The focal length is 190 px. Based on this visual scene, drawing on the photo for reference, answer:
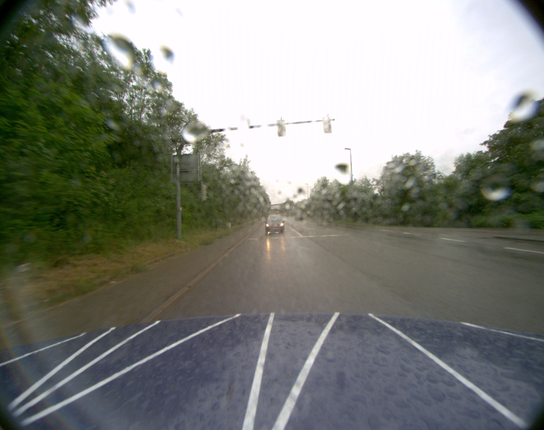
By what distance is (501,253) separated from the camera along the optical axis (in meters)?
7.12

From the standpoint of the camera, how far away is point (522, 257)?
651 centimetres

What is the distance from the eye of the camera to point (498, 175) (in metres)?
22.8

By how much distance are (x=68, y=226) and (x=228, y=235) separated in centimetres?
1054

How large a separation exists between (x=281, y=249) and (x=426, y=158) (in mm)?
35894

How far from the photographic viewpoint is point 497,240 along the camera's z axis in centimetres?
949

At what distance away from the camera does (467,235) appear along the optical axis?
482 inches

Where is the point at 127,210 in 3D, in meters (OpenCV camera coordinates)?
(-5.04, -0.24, 6.62)

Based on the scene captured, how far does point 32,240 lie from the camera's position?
401cm

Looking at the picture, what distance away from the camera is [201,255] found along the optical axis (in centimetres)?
825

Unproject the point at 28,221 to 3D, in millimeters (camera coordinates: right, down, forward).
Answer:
(-5088, 82, 3968)

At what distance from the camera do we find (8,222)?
149 inches

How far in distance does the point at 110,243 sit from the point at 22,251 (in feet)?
6.99

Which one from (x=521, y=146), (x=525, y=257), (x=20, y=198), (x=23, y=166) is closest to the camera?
(x=20, y=198)

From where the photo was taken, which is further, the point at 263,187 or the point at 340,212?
the point at 263,187

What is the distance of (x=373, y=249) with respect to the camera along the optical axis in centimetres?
856

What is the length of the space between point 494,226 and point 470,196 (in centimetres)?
919

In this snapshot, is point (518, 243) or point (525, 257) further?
point (518, 243)

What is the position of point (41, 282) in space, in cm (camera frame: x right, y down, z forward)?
(-486, 137, 402)

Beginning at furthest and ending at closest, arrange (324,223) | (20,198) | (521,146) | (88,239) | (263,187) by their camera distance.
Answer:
(263,187) > (324,223) > (521,146) > (88,239) > (20,198)

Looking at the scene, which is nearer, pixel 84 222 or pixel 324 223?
pixel 84 222

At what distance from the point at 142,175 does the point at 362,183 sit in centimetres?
3123

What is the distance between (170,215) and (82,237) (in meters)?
5.24
